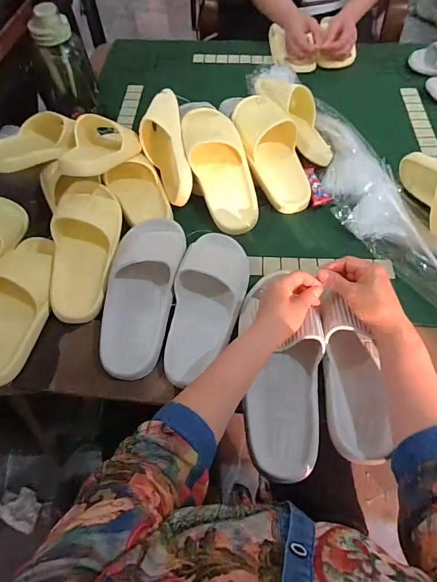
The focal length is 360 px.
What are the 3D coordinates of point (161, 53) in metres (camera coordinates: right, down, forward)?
(-0.161, -0.666, 1.019)

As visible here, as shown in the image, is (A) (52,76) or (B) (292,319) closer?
(B) (292,319)

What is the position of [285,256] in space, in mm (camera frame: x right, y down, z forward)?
(117, -60, 633)

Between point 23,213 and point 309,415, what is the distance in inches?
23.47

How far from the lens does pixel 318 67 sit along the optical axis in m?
0.947

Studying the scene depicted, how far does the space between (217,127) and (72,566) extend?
2.241 feet

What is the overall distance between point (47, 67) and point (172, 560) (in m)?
0.926

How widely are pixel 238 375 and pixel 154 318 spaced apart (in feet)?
0.566

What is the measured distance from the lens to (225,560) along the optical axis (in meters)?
0.266

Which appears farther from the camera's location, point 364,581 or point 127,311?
point 127,311

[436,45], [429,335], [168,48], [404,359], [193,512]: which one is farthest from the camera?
[168,48]

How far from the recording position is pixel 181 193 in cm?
65.7

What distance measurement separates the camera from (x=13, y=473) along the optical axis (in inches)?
37.41

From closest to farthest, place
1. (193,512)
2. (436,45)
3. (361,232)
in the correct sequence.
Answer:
(193,512), (361,232), (436,45)

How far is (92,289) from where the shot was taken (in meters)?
0.578

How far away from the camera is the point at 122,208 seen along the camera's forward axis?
2.140 feet

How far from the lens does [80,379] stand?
529mm

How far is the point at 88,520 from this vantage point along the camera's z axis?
28.2cm

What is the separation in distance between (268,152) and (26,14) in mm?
545

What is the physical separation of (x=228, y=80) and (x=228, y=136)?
351mm

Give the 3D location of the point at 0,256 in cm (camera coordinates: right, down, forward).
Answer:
(-35.8, -5.6, 59.8)

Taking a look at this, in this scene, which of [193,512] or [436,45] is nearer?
[193,512]

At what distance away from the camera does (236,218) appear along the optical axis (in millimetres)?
645
